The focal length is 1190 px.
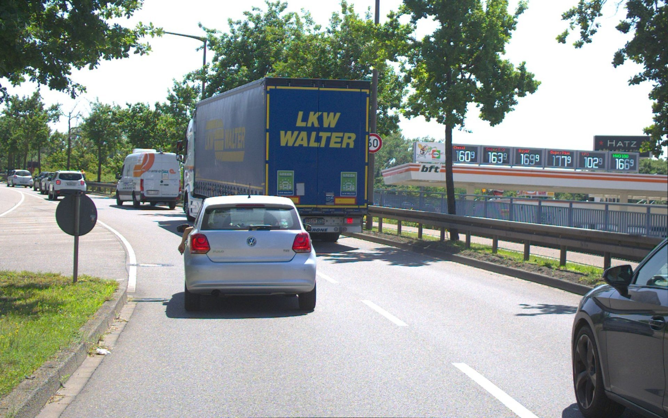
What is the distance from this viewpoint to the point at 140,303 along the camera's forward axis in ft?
52.6

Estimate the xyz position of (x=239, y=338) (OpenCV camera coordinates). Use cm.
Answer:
(-96, 137, 1239)

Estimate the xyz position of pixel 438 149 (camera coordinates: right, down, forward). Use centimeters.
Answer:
(542, -278, 6066)

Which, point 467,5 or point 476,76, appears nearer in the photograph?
point 467,5

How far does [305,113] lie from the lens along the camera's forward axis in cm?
2809

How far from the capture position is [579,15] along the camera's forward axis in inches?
692

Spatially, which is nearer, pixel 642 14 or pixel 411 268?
pixel 642 14

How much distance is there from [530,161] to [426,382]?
52507mm

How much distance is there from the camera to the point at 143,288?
1840 cm

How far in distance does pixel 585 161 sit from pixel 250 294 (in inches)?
1943

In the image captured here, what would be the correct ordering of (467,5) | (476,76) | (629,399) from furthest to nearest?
(476,76), (467,5), (629,399)

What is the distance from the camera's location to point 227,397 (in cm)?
876

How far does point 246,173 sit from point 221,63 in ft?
71.1

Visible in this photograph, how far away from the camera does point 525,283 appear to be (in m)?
19.4

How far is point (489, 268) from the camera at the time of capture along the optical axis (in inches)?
895

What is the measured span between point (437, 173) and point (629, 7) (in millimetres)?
41673

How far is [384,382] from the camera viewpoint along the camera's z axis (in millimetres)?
9612

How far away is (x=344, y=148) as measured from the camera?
28.4 meters

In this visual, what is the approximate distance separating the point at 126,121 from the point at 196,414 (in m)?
69.6

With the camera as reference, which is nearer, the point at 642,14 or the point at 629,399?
the point at 629,399

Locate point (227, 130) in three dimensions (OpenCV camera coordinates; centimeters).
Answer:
(-315, -222, 3591)

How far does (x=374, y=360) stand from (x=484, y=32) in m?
17.6

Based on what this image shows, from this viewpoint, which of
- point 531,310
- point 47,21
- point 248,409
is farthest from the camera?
point 47,21
